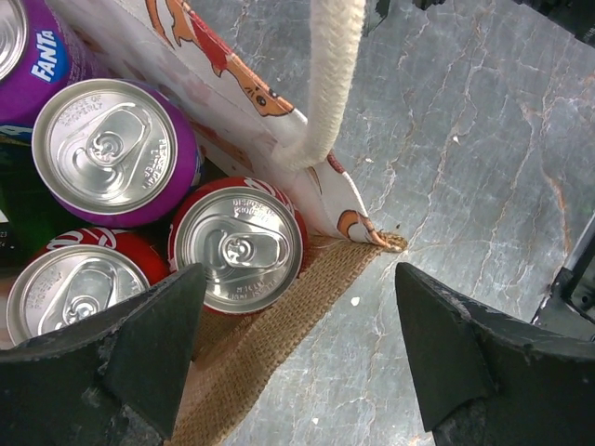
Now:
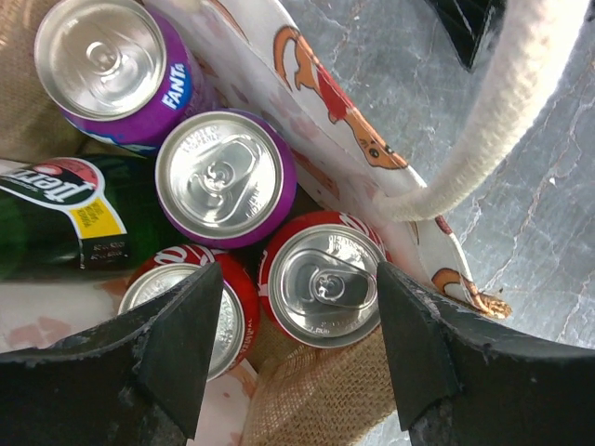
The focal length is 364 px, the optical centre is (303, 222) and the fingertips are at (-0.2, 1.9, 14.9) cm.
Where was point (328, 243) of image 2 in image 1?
[232, 207]
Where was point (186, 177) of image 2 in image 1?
[70, 153]
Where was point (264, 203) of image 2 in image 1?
[161, 172]
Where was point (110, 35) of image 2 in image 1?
out of view
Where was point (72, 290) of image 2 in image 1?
out of view
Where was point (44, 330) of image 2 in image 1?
out of view
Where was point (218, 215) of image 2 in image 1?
[111, 190]
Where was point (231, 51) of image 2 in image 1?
[110, 17]
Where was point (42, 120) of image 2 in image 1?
out of view
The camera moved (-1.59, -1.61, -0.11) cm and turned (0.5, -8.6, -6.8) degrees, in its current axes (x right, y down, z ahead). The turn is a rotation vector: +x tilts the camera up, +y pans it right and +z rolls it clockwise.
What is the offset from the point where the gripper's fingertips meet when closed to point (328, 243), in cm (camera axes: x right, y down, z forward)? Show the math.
Same point in image 1: (232, 207)
Lens distortion: small
Without the rotation = (232, 207) rotated by (-0.5, 8.6, 6.8) degrees = (289, 205)
Disparity in x = 289 − 328 = -39 px
Pixels from centre = 289 − 303 = -14 px
Depth = (focal length × move right − pixels from centre × move ahead) ÷ disparity = (364 × (-1.59) − (-14) × (-0.11)) ÷ (-39) = (-578.76 − 1.54) ÷ (-39) = -580.3 ÷ (-39) = 14.9 cm
Right of the camera = (x − centre x) × depth ÷ focal length = (328 − 303) × 14.9 ÷ 364 = 1.0 cm
Down from the camera = (y − centre y) × depth ÷ focal length = (243 − 222) × 14.9 ÷ 364 = 0.9 cm
From the fingertips = (right, down, depth) − fingertips = (1.0, 0.9, 14.9) − (-0.2, 1.9, 14.9) = (1.2, -1.0, 0.0) cm
Between the fingers? maybe
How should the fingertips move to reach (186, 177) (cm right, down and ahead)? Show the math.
Same point in image 1: (70, 153)
Lens distortion: small
Without the rotation = (70, 153) rotated by (-0.5, 8.6, 6.8) degrees = (150, 140)
Disparity in y = 140 − 177 = -37 px
Pixels from centre = 140 − 222 = -82 px
Depth = (focal length × move down − pixels from centre × move ahead) ÷ disparity = (364 × (-1.61) − (-82) × (-0.11)) ÷ (-37) = (-586.04 − 9.02) ÷ (-37) = -595.06 ÷ (-37) = 16.1 cm
Right of the camera = (x − centre x) × depth ÷ focal length = (186 − 303) × 16.1 ÷ 364 = -5.2 cm
Down from the camera = (y − centre y) × depth ÷ focal length = (177 − 222) × 16.1 ÷ 364 = -2.0 cm
From the fingertips = (right, down, depth) − fingertips = (-5.2, -2.0, 16.1) − (-0.2, 1.9, 14.9) = (-5.0, -3.9, 1.2) cm
Between the fingers? no
